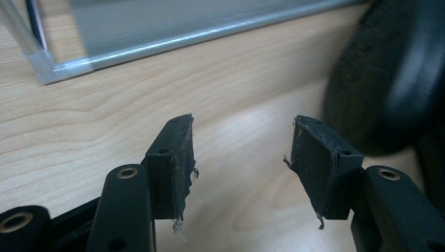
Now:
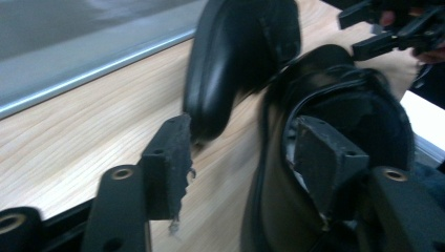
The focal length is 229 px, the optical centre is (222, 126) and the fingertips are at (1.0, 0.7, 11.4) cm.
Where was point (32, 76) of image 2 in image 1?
[147, 23]
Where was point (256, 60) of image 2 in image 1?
out of view
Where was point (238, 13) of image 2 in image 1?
out of view
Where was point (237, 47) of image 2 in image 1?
out of view
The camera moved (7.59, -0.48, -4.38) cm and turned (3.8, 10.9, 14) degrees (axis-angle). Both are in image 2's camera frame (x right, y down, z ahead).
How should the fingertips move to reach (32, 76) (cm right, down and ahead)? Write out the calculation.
Same point in image 1: (147, 23)
Lens distortion: small
Corrected for the turn = (147, 23) rotated by (-3.8, -10.9, -14) degrees = (75, 60)
Parallax in x = 75 - 32 = 43 px
Pixels from centre = 75 - 222 = -147 px
Depth = (focal length * move right - pixels from centre * move ahead) / parallax = (229 * 7.59 - (-147) * (-4.38)) / 43 = (1738.11 - 643.86) / 43 = 1094.25 / 43 = 25.4 cm
Right of the camera: about -21.4 cm
Down from the camera: about -5.7 cm
From the fingertips = (right, down, depth) - fingertips = (-21.4, -5.7, 25.4) - (1.0, 0.7, 11.4) = (-22.4, -6.4, 14.0) cm
Would the fingertips close on that exact spot? no
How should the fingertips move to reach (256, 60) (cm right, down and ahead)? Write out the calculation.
Same point in image 1: out of view, so can't triangulate
Estimated depth: about 22.5 cm
Right of the camera = (x - centre x) * depth / focal length = (256 - 222) * 22.5 / 229 = 3.3 cm
Down from the camera = (y - centre y) * depth / focal length = (60 - 126) * 22.5 / 229 = -6.5 cm
From the fingertips = (right, down, depth) - fingertips = (3.3, -6.5, 22.5) - (1.0, 0.7, 11.4) = (2.3, -7.2, 11.1) cm
Would the fingertips close on that exact spot? no
